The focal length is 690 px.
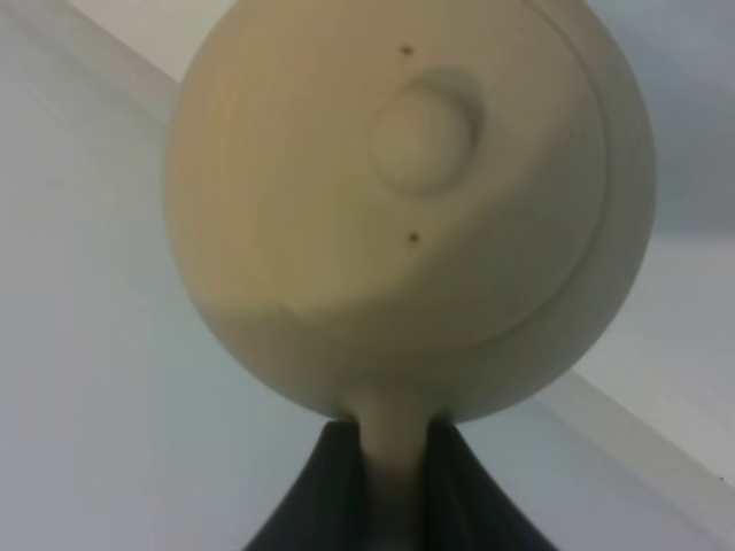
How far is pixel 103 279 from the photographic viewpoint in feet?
1.223

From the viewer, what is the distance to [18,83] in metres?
0.389

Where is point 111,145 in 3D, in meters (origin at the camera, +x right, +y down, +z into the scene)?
(-0.143, -0.073, 0.384)

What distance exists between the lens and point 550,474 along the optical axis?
1.259ft

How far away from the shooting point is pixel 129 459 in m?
0.370

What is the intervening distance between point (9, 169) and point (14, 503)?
17.9 centimetres

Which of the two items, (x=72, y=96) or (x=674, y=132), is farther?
(x=72, y=96)

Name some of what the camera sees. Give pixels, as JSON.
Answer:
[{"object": "teapot", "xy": [402, 195]}]

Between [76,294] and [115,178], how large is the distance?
6.6 centimetres

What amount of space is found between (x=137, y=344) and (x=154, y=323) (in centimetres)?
1.4

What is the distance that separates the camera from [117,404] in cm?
37.1

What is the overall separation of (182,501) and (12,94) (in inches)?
9.47

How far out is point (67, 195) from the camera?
376mm

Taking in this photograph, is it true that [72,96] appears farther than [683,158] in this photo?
Yes

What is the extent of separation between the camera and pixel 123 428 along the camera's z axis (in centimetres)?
37.1

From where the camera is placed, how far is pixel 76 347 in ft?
1.221

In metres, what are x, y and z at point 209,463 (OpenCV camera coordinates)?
(-0.087, 0.097, 0.370)
